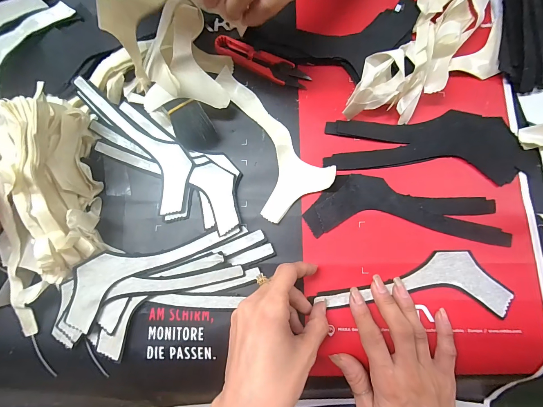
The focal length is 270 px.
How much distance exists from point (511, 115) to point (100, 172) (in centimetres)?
45.4

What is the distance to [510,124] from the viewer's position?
0.287m

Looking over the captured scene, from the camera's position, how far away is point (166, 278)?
0.276 m

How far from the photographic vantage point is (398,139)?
0.954 ft

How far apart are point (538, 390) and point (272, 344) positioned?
3.957 ft

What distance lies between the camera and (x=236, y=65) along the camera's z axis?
0.317 meters

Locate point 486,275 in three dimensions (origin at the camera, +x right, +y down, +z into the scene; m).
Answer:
(0.207, 0.069, 0.261)

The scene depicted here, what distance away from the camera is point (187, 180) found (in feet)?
0.967

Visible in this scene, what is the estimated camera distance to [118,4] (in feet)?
0.688

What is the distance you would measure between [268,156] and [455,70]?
225 millimetres

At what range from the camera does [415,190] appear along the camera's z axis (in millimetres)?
280

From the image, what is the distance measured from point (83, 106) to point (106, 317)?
231 millimetres

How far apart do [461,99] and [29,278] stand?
0.492m

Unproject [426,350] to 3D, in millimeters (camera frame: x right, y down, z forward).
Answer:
(139, 132, 244)

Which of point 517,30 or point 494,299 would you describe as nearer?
point 494,299

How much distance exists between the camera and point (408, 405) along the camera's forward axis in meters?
0.226

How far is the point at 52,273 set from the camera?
267 millimetres

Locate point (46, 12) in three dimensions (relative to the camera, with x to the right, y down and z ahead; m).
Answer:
(-0.276, -0.235, 0.333)

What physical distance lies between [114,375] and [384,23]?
48.5cm
